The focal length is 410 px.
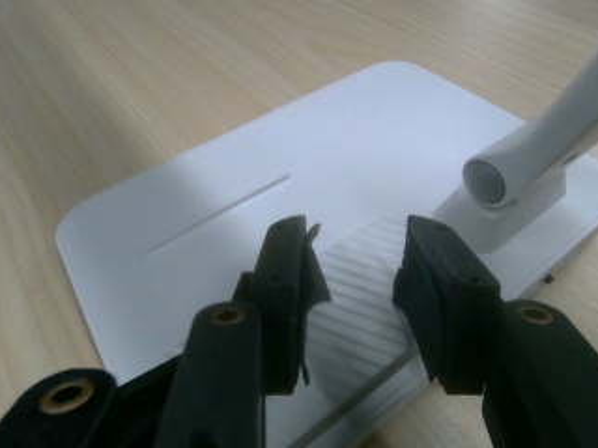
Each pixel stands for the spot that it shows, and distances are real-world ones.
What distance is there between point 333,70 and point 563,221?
0.467 ft

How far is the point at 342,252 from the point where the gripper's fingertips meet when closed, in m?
0.009

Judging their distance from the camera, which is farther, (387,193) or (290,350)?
(387,193)

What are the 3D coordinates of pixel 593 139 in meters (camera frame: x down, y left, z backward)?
(-0.018, -0.063, -0.083)

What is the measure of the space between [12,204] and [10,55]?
0.13 m

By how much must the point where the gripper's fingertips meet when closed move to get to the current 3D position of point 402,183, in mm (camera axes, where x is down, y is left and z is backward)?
(-21, -23, -31)

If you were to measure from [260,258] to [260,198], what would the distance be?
6.4 cm

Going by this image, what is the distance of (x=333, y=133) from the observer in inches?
6.45

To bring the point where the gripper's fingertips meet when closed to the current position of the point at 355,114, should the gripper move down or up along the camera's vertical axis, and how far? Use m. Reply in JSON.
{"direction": "up", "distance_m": 0.053}

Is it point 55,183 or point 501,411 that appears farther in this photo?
point 55,183

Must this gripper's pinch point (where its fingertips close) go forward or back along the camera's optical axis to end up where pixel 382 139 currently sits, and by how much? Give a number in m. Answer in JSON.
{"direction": "forward", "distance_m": 0.048}

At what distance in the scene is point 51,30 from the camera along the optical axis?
26.9cm

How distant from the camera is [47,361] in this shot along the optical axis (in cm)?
12.9

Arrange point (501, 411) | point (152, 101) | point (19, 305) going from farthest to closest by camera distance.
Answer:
point (152, 101) > point (19, 305) > point (501, 411)

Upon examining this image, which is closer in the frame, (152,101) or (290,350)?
(290,350)

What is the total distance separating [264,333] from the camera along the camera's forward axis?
7.2 centimetres

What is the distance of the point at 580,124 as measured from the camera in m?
0.08

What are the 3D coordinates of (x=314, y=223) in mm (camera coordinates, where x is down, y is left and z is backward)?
(0, -5, -134)

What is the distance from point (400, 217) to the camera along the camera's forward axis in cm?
13.3

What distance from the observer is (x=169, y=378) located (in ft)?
0.22

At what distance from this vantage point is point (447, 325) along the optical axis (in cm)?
7.0

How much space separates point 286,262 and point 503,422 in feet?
0.15

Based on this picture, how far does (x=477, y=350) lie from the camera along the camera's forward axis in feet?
0.23

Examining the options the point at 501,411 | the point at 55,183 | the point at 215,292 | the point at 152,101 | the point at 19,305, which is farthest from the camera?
the point at 152,101

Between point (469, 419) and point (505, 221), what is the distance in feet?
0.18

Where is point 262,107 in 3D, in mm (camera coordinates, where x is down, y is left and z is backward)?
(-58, 18, -203)

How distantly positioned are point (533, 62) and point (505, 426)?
0.22 m
